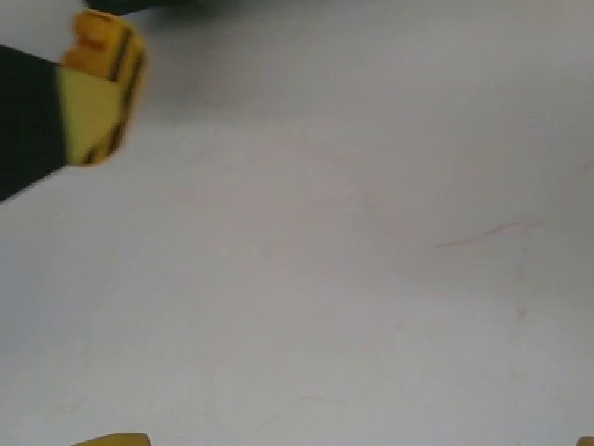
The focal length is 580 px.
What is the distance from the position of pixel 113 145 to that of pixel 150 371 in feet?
0.427

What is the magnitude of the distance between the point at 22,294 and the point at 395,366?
282mm

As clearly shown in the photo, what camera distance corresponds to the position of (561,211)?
8.23 inches

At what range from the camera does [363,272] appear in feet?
0.833

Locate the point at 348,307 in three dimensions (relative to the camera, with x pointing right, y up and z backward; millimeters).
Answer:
(23, -38, -255)

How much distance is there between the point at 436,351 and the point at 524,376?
0.119ft

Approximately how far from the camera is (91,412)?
0.340 m

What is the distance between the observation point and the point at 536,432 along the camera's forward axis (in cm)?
19.7

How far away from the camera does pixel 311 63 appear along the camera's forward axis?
0.296m

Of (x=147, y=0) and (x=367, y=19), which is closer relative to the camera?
(x=367, y=19)

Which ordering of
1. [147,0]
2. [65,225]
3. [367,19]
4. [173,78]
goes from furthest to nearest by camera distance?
1. [65,225]
2. [173,78]
3. [147,0]
4. [367,19]

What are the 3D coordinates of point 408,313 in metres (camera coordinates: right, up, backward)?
(0.047, -0.038, -0.237)

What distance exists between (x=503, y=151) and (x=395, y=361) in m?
0.097

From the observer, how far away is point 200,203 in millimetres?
323

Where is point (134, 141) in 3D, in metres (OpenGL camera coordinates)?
(-0.099, 0.049, -0.367)

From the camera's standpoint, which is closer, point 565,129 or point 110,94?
point 565,129

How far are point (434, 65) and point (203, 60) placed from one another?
0.148 meters

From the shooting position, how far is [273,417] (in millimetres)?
266

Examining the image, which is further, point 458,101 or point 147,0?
point 147,0

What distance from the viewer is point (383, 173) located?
25.8 centimetres

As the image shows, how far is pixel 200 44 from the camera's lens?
13.76 inches

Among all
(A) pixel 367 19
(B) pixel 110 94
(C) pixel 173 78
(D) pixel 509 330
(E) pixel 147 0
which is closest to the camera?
(D) pixel 509 330

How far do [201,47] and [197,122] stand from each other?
47mm
